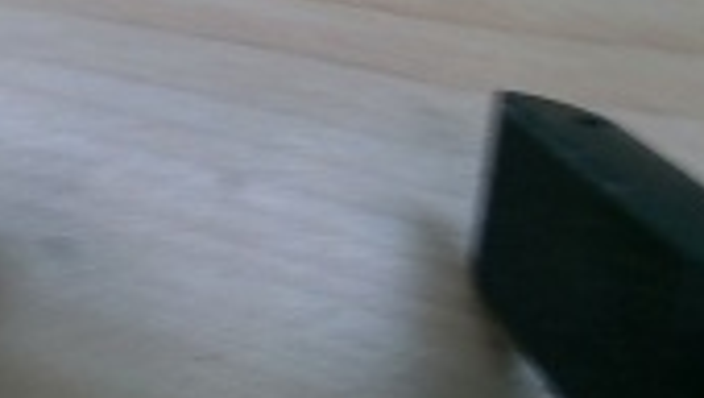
**Question:** Tell me how far into the scene the point at <412, 172> sits, measured from the camera. I need it in millimeters. A rough figure will do. Number only.
**Answer:** 125

**Question:** the depth at the point at <652, 313> in millimeters? A rough figure will do. Number only.
**Answer:** 78

**Question:** Tell me how far into the scene the point at <105, 31> sits, measured from the camera. I need it in millimeters. A rough figure will do. Number only.
**Answer:** 124

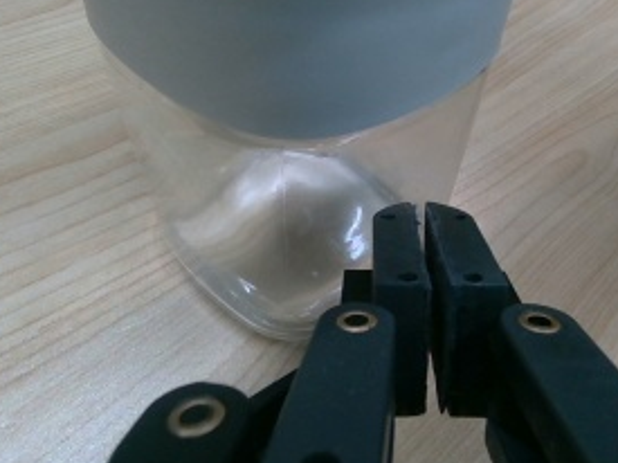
**Question:** Tell me how far into the scene the point at <214, 331> sits, measured from the camera. I need it in millimeters. A rough figure will do. Number only.
**Answer:** 190

**Question:** the depth at the point at <398, 221> in millimeters? A rough figure will do. Number only.
**Answer:** 113

**Question:** Tell me how far into the scene the point at <273, 322> sits, measured from the camera. I need it in millimeters. A rough figure will do. Number only.
**Answer:** 194

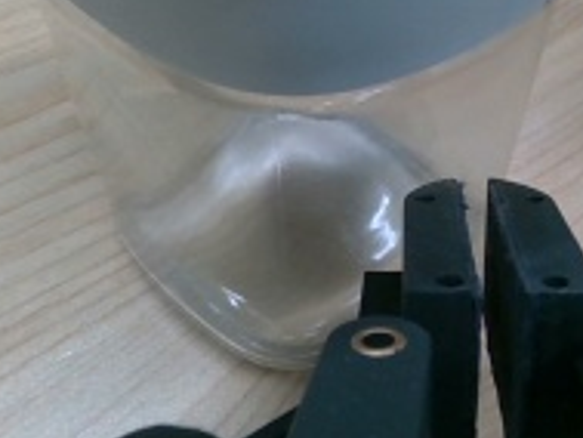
**Question:** Tell me how far into the scene the point at <519, 436> sits, measured from the camera. I need it in millimeters. A rough figure will do. Number only.
**Answer:** 80

**Question:** the depth at the point at <504, 322> in millimeters? A rough figure will do. Number only.
**Answer:** 86

**Question:** Tell me how far into the scene the point at <405, 424> sits, measured from the camera. I need it in millimeters. A rough figure will do. Number only.
**Answer:** 60

